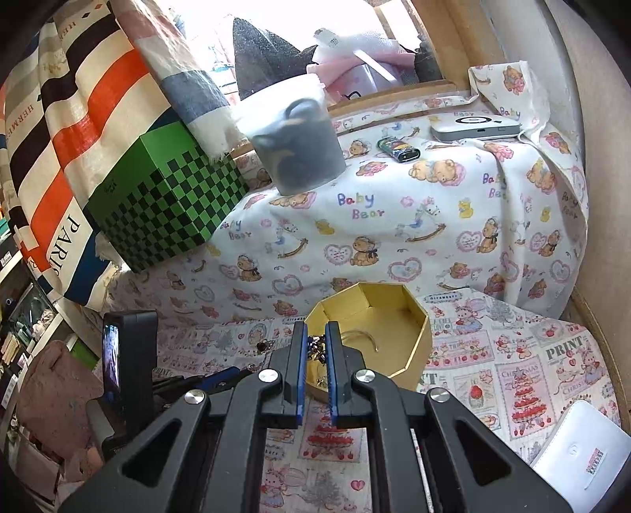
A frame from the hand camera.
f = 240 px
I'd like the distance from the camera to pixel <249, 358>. 27.6 cm
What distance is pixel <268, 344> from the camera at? 28.2 cm
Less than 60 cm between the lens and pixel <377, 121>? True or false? true
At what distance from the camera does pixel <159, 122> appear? 25.2 cm
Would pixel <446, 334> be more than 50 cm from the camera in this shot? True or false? false
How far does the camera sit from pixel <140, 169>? 17.7 cm
